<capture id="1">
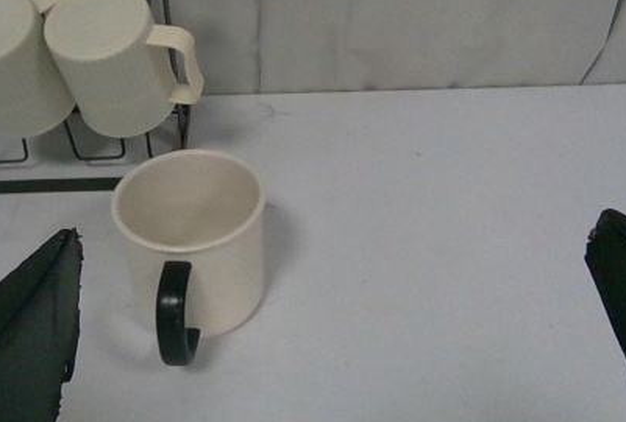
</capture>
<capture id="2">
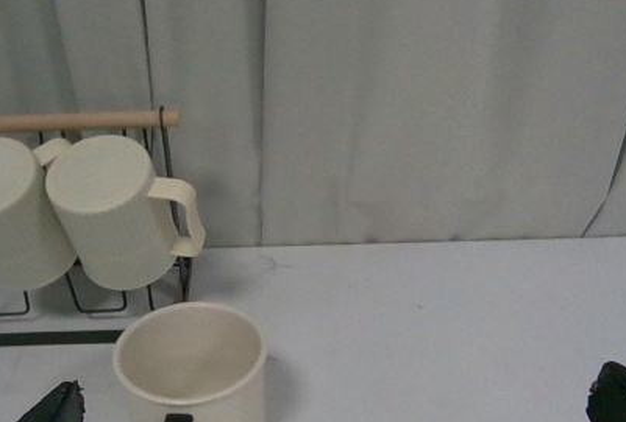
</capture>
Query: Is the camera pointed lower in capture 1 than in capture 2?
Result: yes
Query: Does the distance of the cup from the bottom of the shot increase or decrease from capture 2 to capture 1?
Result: increase
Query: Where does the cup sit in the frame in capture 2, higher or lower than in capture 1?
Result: lower
